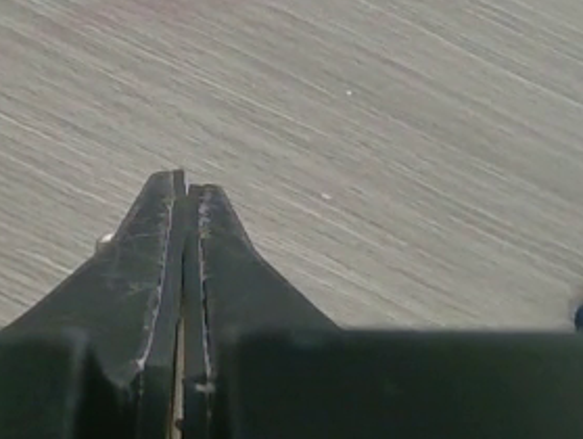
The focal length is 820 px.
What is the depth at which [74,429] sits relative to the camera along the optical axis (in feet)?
0.14

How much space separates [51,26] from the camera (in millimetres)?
375

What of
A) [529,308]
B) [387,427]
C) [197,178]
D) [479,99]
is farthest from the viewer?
[479,99]

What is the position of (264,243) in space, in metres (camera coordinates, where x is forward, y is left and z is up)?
(0.360, 0.012, -0.010)

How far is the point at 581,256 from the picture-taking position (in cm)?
41.3

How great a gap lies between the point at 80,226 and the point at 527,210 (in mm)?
217

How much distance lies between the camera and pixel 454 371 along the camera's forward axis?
0.04m

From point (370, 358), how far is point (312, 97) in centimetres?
37.7

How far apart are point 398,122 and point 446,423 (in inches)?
15.28

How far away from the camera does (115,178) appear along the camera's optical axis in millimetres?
350

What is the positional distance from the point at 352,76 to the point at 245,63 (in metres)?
0.06

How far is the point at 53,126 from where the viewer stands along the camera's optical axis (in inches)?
13.85

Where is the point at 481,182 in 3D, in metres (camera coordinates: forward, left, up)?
(0.415, -0.092, 0.019)

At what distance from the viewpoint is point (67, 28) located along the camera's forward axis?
0.38m

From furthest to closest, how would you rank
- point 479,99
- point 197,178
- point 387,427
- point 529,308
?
point 479,99
point 529,308
point 197,178
point 387,427

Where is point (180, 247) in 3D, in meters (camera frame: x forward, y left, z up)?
(0.111, 0.015, -0.004)

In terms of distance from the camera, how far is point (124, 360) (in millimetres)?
73

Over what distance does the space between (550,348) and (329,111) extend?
14.70 inches

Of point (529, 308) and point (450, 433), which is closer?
point (450, 433)

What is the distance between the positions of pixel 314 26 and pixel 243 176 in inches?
4.20

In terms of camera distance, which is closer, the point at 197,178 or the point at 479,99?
the point at 197,178

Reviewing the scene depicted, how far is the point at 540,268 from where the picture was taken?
402 millimetres
